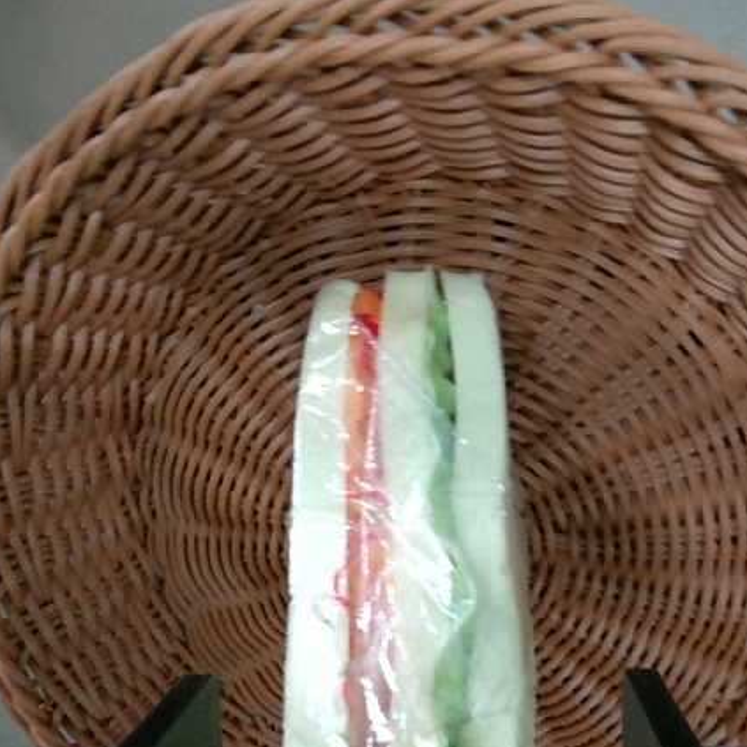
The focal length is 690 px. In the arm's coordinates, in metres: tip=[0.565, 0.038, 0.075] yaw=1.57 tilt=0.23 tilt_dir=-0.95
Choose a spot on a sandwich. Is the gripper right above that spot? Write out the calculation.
Sandwich: pixel (405, 580)
Going straight down, the gripper lands at: (417, 649)
Offset right in the image ≈ 0.002 m
Offset up in the image ≈ 0.027 m
Image right, in the arm's axes = (cos(yaw), sin(yaw)) = (cos(1.57), sin(1.57)) = (0.001, 1.000)
Image up, in the arm's axes = (-sin(yaw), cos(yaw)) = (-1.000, 0.001)
Move = offset right × image right + offset up × image up = 0.002 × (0.001, 1.000) + 0.027 × (-1.000, 0.001) = (-0.027, 0.002) m
Target = tip + move = (0.565, 0.038) + (-0.027, 0.002) = (0.538, 0.040) m
Length of the move = √((-0.027)² + 0.002²) = 0.027 m
Lined up (within 0.02 m)? 0.027 ≥ 0.02, so no
